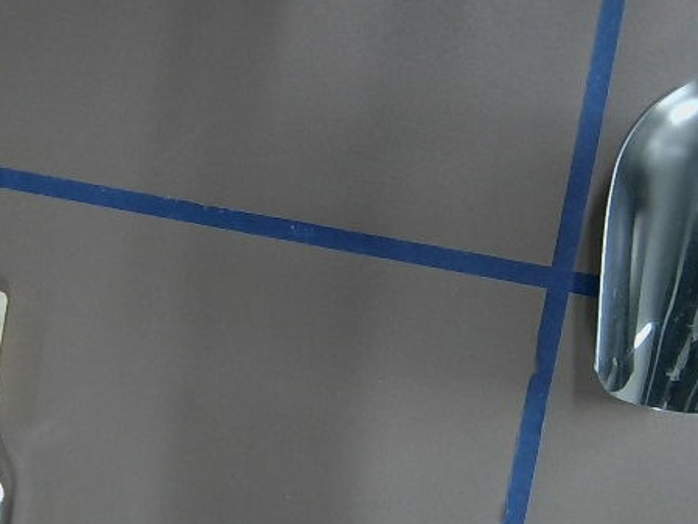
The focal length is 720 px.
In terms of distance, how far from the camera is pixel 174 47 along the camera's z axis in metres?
0.348

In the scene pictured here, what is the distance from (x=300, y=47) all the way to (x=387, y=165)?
0.231 feet

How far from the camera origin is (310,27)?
34.4 cm

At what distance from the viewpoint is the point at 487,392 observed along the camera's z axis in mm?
336

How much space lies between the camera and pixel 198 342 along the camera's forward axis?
1.131ft

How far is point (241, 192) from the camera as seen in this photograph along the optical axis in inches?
13.56

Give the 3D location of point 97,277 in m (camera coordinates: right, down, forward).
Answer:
(-0.123, 0.008, 0.348)

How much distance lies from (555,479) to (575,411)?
3.3 cm

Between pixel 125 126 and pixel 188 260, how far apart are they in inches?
2.86

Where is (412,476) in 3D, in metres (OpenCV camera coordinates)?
(0.030, 0.101, 0.338)

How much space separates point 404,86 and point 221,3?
0.320 ft

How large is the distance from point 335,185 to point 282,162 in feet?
0.091

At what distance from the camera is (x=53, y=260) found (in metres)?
0.350

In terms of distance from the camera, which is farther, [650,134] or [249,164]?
[249,164]

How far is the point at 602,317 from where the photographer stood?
0.317 m

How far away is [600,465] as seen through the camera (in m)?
0.332

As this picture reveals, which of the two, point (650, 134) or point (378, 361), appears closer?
point (650, 134)

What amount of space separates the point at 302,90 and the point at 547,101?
115mm

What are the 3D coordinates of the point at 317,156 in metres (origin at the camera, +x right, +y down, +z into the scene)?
(-0.015, -0.050, 0.342)

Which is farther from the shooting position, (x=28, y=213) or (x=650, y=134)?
(x=28, y=213)

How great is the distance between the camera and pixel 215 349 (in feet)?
1.130
